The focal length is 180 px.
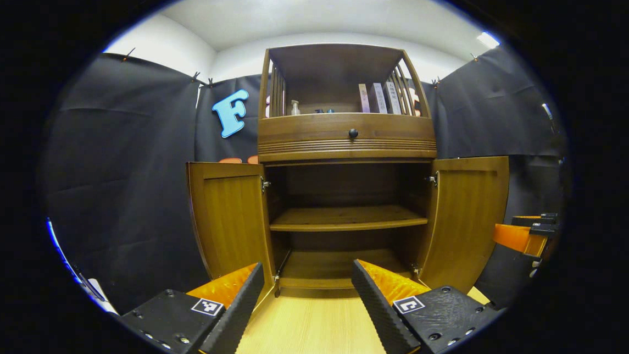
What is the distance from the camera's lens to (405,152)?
452 mm

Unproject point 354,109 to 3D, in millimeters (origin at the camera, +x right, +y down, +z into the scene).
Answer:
(207, -405, 843)

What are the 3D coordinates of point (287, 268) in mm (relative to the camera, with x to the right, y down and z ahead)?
(-114, 444, 654)

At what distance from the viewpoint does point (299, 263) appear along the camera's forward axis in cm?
70.2

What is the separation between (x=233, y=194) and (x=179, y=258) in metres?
0.763

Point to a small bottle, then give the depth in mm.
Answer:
(294,106), 776 mm

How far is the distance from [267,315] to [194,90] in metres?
1.405

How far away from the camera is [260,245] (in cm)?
44.4

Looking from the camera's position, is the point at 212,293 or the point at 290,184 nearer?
the point at 212,293

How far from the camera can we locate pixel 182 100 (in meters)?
0.746

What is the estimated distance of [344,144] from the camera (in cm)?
46.7

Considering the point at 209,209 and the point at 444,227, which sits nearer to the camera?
the point at 209,209

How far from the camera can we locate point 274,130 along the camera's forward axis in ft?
1.578

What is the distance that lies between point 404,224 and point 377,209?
7.43 inches

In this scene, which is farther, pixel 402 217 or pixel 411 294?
pixel 402 217

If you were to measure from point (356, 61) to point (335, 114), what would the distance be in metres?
0.408

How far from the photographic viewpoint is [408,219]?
19.74 inches

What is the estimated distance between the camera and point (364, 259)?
2.312ft
